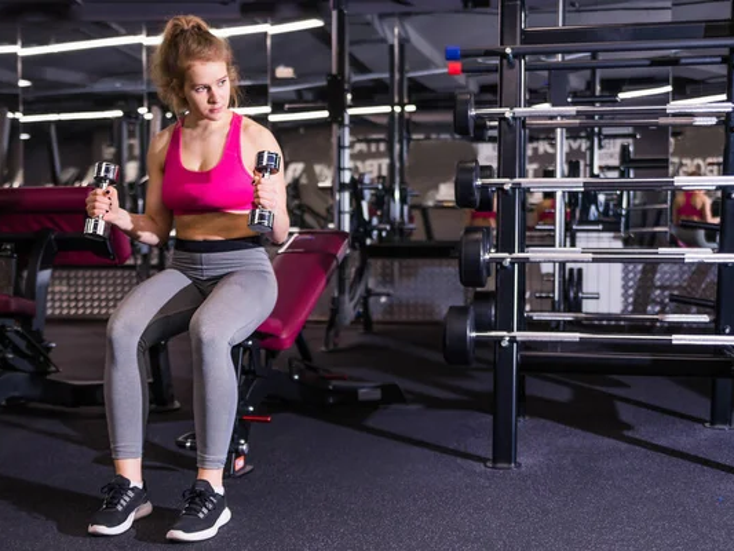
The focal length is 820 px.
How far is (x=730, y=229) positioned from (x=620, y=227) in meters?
3.06

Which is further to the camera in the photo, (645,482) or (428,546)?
(645,482)

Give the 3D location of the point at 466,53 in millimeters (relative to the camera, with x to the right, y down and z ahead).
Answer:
(328, -737, 2726)

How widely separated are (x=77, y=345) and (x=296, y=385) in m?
2.90

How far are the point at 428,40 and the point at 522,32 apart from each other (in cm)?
553

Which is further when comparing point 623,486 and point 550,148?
point 550,148

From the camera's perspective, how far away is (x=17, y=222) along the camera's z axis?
3.17m

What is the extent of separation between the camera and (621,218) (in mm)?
5815

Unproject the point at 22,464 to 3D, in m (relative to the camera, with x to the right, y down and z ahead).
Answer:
(-1.14, 0.62, 2.69)

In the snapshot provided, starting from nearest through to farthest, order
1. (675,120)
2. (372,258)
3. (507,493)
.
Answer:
(507,493) < (675,120) < (372,258)

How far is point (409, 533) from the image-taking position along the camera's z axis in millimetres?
2010

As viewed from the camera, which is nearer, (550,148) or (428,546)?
(428,546)

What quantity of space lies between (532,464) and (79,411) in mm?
1967

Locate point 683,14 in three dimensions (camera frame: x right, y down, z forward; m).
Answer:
(2.84, -2.34, 7.40)

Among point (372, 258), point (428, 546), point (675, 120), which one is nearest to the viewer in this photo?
point (428, 546)

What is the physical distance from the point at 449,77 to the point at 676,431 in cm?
569

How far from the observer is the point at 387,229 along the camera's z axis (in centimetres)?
621

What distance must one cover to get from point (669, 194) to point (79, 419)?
5.21 metres

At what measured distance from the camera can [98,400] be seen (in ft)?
11.1

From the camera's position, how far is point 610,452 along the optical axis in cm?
278

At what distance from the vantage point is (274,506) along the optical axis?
2.24 m

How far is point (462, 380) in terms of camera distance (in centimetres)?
420

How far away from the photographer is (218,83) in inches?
89.7
